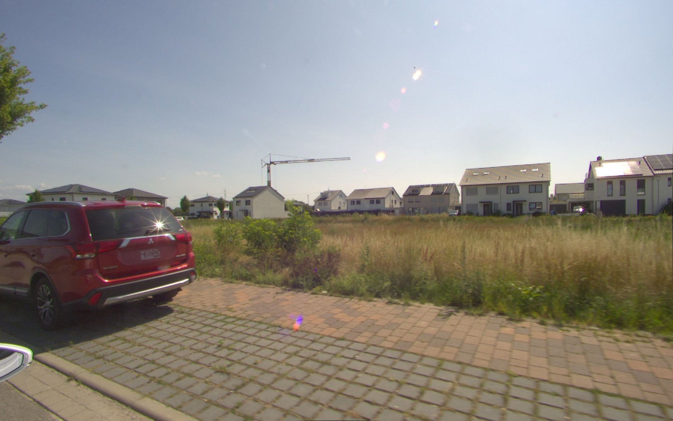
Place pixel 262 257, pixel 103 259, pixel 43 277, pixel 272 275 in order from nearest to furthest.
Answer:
1. pixel 103 259
2. pixel 43 277
3. pixel 272 275
4. pixel 262 257

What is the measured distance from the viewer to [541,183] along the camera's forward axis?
57327 millimetres

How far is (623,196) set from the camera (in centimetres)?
5178

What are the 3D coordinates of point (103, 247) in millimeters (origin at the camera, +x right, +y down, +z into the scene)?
(-2911, 371, 4297)

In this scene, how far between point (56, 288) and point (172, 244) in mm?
1412

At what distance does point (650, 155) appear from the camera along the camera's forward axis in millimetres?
54408

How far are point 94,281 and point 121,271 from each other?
303 mm

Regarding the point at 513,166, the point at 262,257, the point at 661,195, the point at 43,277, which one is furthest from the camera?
the point at 513,166

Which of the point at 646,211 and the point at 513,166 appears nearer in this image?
the point at 646,211

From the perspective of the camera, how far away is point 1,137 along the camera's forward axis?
8.49 meters

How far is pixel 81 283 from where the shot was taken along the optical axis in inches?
163

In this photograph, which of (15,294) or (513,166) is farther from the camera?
(513,166)

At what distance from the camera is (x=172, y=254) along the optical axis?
5.01 m

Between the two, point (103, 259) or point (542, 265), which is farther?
point (542, 265)

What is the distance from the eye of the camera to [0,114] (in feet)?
26.4

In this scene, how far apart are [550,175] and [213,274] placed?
63563 millimetres

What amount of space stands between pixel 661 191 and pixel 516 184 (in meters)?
18.8

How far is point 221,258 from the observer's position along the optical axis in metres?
8.12

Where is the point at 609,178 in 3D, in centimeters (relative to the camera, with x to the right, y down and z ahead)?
(4158, -558, 5244)

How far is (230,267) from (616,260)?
23.2 ft

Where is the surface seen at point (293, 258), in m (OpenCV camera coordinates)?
(-0.90, 0.83, 7.23)

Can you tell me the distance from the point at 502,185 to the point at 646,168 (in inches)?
771

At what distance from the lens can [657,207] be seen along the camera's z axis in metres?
49.8
